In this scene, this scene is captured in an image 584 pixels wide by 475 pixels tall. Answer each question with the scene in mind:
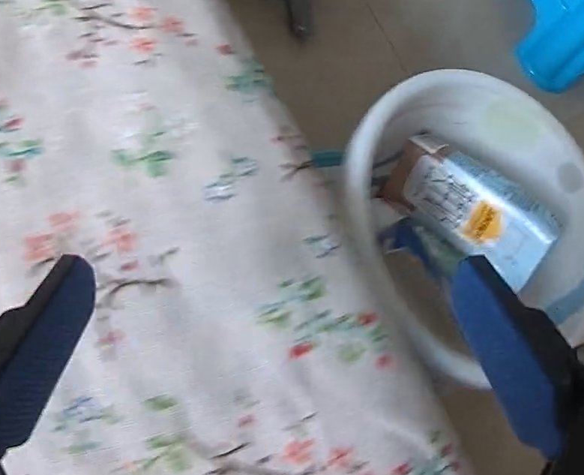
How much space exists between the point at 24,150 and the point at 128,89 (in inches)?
2.05

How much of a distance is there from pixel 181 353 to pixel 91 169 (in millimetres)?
78

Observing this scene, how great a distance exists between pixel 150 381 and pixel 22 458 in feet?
0.19

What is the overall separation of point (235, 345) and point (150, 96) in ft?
0.35

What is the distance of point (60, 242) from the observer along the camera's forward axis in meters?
0.16

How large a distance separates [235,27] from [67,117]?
0.326 feet

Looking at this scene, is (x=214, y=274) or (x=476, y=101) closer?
(x=214, y=274)

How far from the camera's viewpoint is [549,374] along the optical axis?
0.234ft

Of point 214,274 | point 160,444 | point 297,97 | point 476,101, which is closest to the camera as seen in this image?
point 160,444

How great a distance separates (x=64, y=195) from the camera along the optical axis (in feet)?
0.53

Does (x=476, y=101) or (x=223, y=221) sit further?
(x=476, y=101)

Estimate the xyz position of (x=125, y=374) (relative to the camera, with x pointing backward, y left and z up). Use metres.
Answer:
(-0.150, 0.056, -0.050)

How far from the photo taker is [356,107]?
2.036 ft

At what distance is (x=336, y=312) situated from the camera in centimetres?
17.9

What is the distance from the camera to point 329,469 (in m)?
0.16

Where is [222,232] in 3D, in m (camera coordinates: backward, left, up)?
(-0.175, 0.026, 0.001)

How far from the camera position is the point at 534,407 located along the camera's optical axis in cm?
7.4

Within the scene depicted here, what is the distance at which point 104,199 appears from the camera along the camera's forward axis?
0.541ft

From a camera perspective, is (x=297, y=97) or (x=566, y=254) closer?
(x=566, y=254)

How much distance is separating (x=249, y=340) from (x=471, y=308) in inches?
3.39

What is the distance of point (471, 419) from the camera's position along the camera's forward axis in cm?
53.4

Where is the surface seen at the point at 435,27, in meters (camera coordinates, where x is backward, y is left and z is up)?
(-0.731, -0.261, 0.361)

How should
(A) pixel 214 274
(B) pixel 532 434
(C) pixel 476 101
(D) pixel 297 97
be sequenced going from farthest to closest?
(D) pixel 297 97 > (C) pixel 476 101 > (A) pixel 214 274 > (B) pixel 532 434
